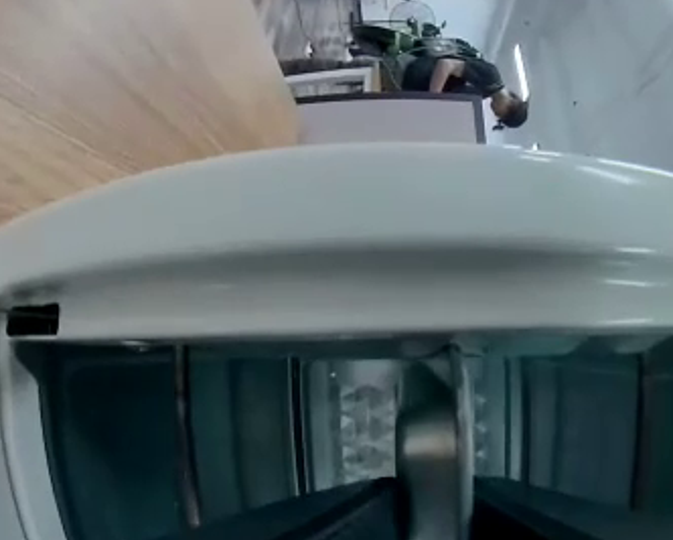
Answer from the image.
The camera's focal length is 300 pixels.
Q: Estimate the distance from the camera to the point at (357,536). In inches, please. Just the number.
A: 2.4
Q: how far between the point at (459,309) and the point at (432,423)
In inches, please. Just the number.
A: 2.1
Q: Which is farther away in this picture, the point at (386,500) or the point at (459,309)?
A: point at (386,500)
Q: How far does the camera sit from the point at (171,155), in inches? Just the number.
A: 7.0
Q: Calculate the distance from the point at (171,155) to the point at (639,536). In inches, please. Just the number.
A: 9.8
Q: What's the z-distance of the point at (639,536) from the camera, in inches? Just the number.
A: 1.0
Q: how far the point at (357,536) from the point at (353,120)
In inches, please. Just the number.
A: 17.2
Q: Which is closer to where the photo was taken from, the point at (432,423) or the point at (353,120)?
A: point at (432,423)
